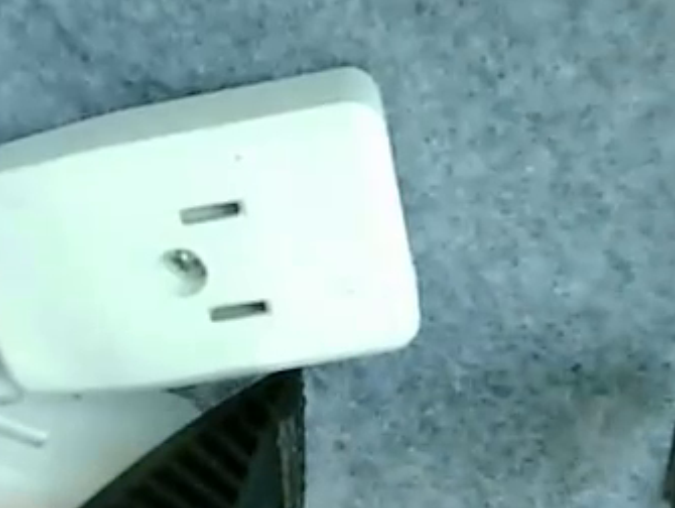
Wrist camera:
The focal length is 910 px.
Seen from the camera, which is farther off, the grounded outlet near (178, 236) or point (655, 341)? point (655, 341)
depth of point (202, 236)
(in mm) 99 millimeters
Checking: how far is point (543, 83) from my camera right now (mm)? 110 millimeters
What is the distance between the camera and point (230, 359) (mm)? 105 millimeters
Please tell me whether point (381, 450) or point (567, 63) is farther from the camera. point (381, 450)
please estimate depth for point (43, 158)
(in mm) 99 millimeters
